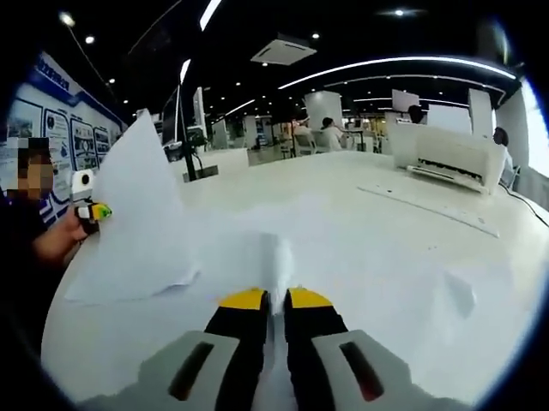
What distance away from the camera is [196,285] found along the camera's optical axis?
5.43 inches

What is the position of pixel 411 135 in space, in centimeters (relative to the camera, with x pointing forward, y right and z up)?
(39.6, 40.8, 21.8)

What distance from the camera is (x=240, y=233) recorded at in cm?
21.9

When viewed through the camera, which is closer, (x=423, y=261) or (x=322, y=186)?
(x=423, y=261)

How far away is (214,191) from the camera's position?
41.2 cm

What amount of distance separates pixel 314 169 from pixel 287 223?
0.324m

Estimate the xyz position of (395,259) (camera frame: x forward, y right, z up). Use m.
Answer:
(0.138, 0.113, -0.048)

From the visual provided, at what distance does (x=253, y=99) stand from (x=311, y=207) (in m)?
5.388

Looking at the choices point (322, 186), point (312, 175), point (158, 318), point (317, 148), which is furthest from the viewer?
point (317, 148)

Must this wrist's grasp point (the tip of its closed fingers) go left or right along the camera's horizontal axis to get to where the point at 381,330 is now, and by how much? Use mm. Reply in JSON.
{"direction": "right", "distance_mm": 56}

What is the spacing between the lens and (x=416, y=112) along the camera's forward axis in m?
1.541

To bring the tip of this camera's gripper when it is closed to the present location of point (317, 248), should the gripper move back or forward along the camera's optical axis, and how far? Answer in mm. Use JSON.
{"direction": "forward", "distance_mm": 47}

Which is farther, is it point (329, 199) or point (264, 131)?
point (264, 131)

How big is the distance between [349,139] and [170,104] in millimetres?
3019

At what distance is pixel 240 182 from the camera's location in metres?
0.457

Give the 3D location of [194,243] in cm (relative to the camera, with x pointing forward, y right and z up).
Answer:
(20.4, -10.0, -4.4)

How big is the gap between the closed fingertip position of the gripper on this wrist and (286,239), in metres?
0.072

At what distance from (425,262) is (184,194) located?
0.493 metres

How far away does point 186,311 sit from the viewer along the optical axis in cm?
11.1

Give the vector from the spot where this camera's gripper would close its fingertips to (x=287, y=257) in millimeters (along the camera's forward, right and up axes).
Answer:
(40, 0, 8)

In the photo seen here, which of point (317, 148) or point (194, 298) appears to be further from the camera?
point (317, 148)

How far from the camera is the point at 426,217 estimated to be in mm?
192

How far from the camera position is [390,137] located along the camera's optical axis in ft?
1.472

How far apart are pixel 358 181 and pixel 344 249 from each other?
259 mm

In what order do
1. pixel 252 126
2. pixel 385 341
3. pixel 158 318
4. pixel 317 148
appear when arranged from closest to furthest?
pixel 385 341, pixel 158 318, pixel 317 148, pixel 252 126

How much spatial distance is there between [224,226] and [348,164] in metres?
0.471

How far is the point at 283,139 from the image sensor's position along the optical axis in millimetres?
4635
